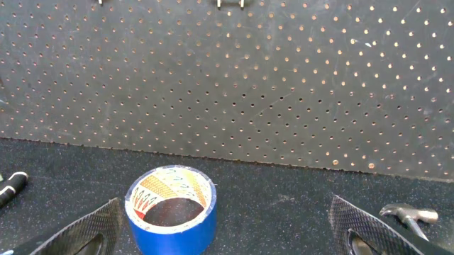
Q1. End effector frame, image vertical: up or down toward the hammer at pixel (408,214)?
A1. down

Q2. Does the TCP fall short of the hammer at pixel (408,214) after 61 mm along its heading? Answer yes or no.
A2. yes

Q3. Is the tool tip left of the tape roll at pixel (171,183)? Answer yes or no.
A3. no

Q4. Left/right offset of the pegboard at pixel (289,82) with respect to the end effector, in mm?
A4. right 78

